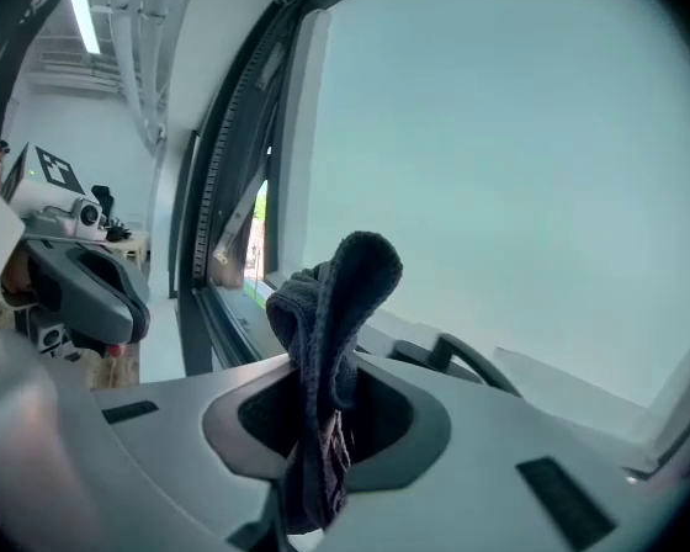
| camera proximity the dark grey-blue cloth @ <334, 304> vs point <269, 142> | dark grey-blue cloth @ <334, 304> |
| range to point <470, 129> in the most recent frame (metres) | 0.160 |
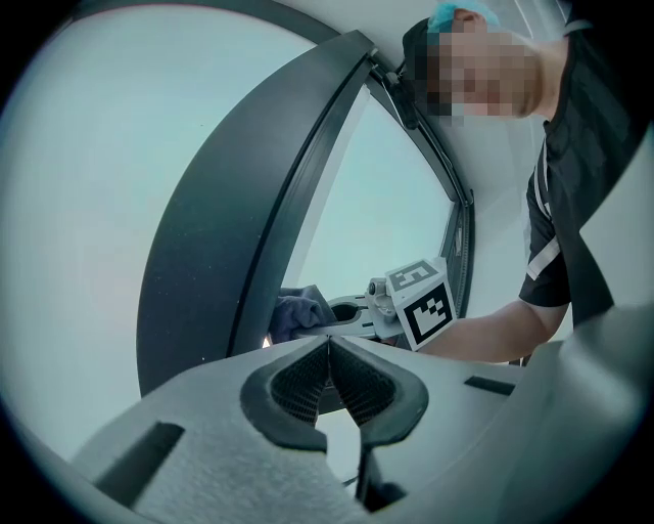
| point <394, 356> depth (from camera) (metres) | 0.074 |
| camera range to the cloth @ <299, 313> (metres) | 0.173 |
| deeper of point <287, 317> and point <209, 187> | point <287, 317> |
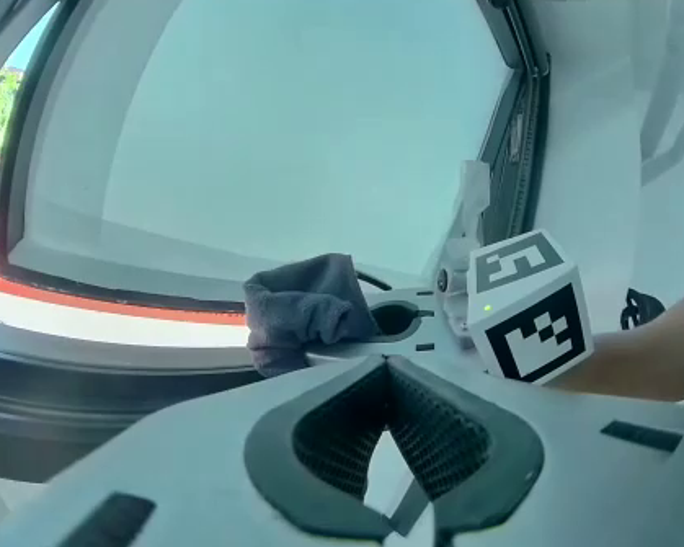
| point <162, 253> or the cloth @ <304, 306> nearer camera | cloth @ <304, 306> |
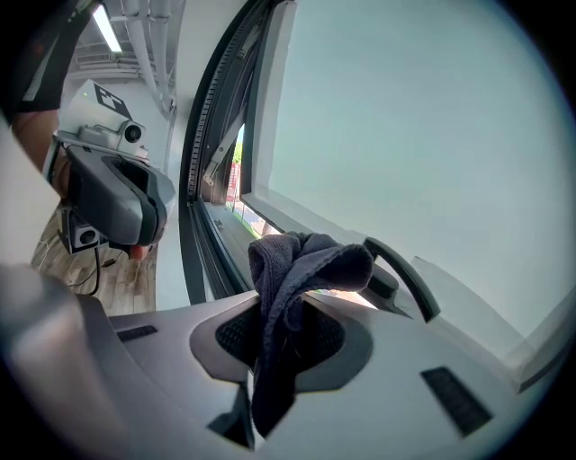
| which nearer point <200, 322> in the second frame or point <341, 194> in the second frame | point <200, 322> in the second frame |
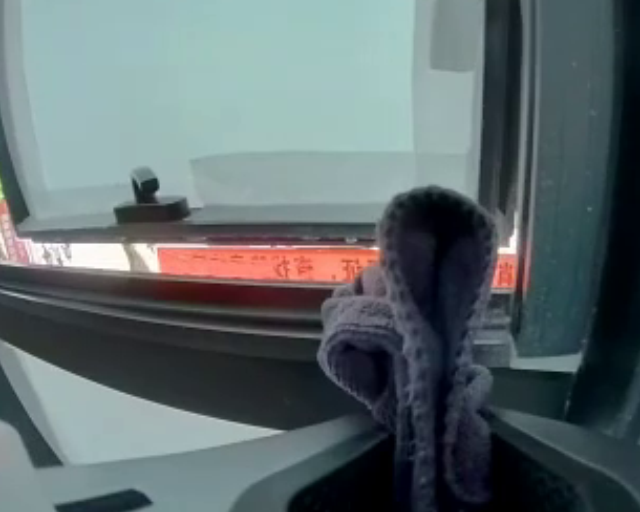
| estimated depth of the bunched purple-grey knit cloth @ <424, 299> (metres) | 0.079 |
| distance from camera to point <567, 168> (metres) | 0.087 |
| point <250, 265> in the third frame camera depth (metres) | 0.341 |
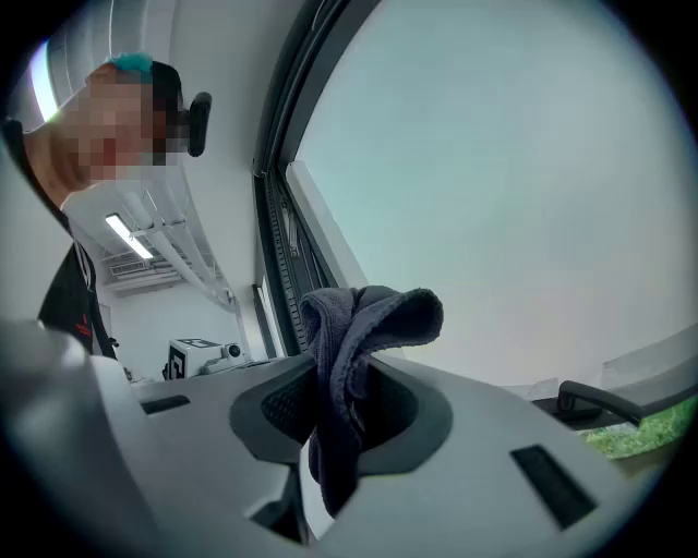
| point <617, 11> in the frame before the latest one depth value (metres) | 0.061 |
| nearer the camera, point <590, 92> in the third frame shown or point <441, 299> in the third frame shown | point <441, 299> in the third frame shown |
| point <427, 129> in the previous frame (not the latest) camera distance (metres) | 0.277 |
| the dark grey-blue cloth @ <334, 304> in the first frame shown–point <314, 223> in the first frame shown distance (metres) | 0.299 |
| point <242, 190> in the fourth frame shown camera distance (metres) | 0.423 |
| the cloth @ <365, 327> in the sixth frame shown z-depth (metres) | 0.080 |
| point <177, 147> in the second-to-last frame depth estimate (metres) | 0.388 |
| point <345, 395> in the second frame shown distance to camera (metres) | 0.084 |
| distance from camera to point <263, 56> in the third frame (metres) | 0.225 |
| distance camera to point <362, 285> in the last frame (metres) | 0.389 |
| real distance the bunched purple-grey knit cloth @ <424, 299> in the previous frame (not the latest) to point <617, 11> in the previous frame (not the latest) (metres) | 0.125 |
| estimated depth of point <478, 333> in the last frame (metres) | 0.204 |
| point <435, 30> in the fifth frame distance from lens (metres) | 0.179 |
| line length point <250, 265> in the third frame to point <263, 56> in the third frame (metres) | 0.269 |
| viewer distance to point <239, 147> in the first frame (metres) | 0.294 |
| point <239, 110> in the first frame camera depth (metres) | 0.256 |
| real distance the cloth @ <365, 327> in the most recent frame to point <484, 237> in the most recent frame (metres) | 0.204 |
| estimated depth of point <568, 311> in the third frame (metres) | 0.096 |
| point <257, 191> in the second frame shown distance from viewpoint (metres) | 0.111 |
